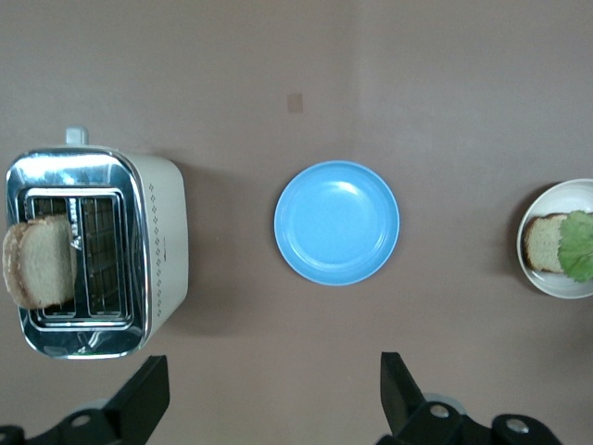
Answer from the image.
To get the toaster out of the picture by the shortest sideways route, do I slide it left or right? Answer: Left.
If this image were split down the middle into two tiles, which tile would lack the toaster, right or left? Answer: Right.
